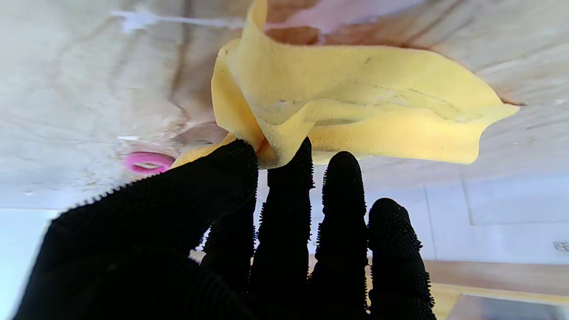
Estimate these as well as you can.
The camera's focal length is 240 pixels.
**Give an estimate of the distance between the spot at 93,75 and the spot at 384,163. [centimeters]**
23.4

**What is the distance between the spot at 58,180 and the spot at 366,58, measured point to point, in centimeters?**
33.6

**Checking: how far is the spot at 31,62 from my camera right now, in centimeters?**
7.7

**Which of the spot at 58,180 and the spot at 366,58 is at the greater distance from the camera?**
spot at 58,180

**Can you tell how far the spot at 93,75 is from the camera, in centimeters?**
8.6

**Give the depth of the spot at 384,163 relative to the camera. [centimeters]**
24.1

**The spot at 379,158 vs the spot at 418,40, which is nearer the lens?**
spot at 418,40

